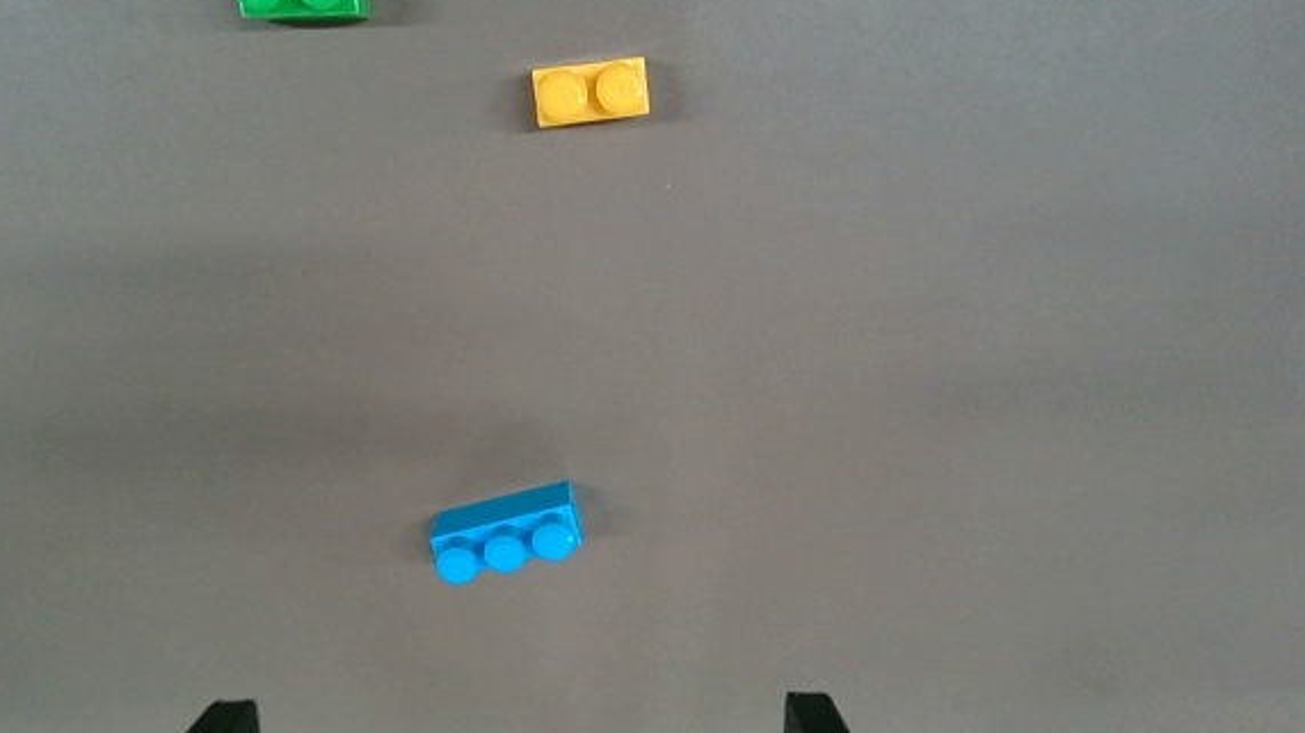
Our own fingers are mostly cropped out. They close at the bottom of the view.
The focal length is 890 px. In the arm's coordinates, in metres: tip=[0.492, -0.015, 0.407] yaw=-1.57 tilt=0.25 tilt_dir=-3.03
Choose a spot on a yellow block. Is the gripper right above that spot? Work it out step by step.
Yellow block: pixel (572, 92)
Spot straight below the gripper: (546, 256)
Gap right in the image: about 0.017 m
Gap up in the image: about 0.100 m
Image right, in the arm's axes = (cos(yaw), sin(yaw)) = (cos(-1.57), sin(-1.57)) = (0.001, -1.000)
Image up, in the arm's axes = (-sin(yaw), cos(yaw)) = (1.000, 0.001)
Move = gap right * image right + gap up * image up = 0.017 * (0.001, -1.000) + 0.100 * (1.000, 0.001) = (0.100, -0.017) m
Target = tip + move = (0.492, -0.015) + (0.100, -0.017) = (0.592, -0.032) m
Distance to move = sqrt(0.100^2 + (-0.017)^2) = 0.101 m
Lined up (within 0.02 m)? 0.101 >= 0.02, so no
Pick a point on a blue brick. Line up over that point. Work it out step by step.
Blue brick: pixel (513, 528)
Spot straight below the gripper: (546, 256)
Gap right in the image: about -0.026 m
Gap up in the image: about -0.170 m
Image right, in the arm's axes = (cos(yaw), sin(yaw)) = (cos(-1.57), sin(-1.57)) = (0.001, -1.000)
Image up, in the arm's axes = (-sin(yaw), cos(yaw)) = (1.000, 0.001)
Move = gap right * image right + gap up * image up = -0.026 * (0.001, -1.000) + (-0.170) * (1.000, 0.001) = (-0.170, 0.026) m
Target = tip + move = (0.492, -0.015) + (-0.170, 0.026) = (0.322, 0.011) m
Distance to move = sqrt((-0.170)^2 + 0.026^2) = 0.172 m
Lined up before moving (within 0.02 m)? 0.172 >= 0.02, so no
